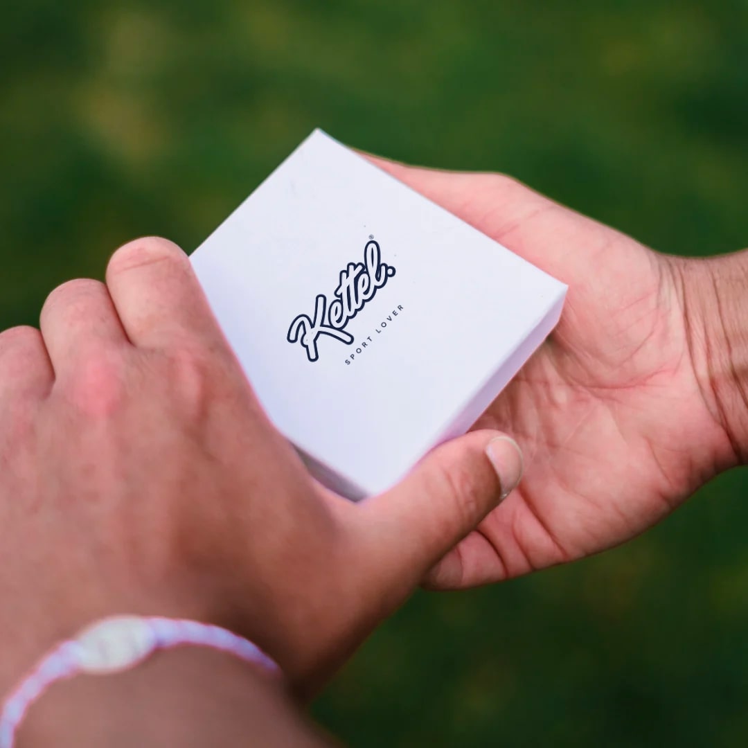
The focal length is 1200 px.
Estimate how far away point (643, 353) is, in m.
0.349
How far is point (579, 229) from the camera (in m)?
0.356
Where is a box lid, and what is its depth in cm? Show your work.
Location: (368, 312)
Edge pixels: (239, 208), (482, 408)
Size in the image = √((482 - 239)² + (408 - 208)²) = 315 px
Real size ≈ 8.3 cm
Depth = focal length × real size / size in the image = 1200 × 8.3 / 315 = 31.6 cm
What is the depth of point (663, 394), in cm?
34.6
